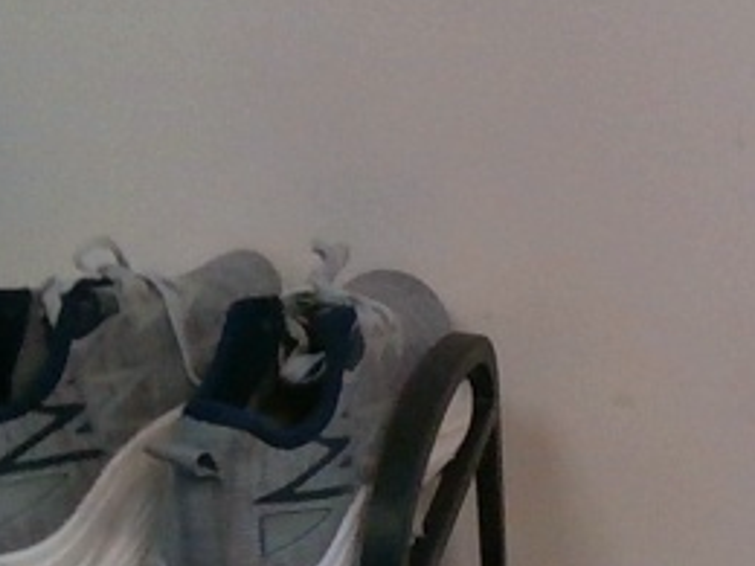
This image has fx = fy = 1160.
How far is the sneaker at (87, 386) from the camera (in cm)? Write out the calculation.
True span ≈ 11.2 cm
Endpoints: (58, 283), (139, 564)
Span in pixels = sqrt((139 - 58)^2 + (564 - 283)^2) = 292 px
Distance from the camera = focal length * true span / span in pixels = 1160 * 11.2 / 292 = 44.5 cm
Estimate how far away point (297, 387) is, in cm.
48.0
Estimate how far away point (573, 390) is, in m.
0.656
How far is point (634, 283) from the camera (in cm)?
61.5
